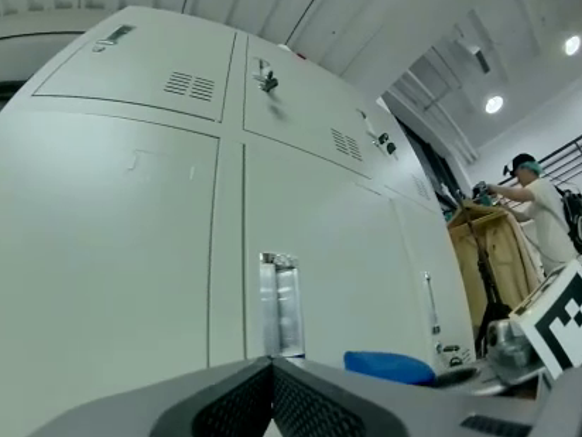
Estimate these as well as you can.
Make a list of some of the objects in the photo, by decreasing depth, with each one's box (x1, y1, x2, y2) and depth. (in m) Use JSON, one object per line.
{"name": "white metal cabinet", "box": [244, 35, 383, 178], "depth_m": 0.370}
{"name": "white metal cabinet", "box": [396, 199, 475, 361], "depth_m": 0.365}
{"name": "white metal cabinet", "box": [244, 140, 427, 366], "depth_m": 0.273}
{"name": "blue cloth", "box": [343, 351, 435, 385], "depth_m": 0.150}

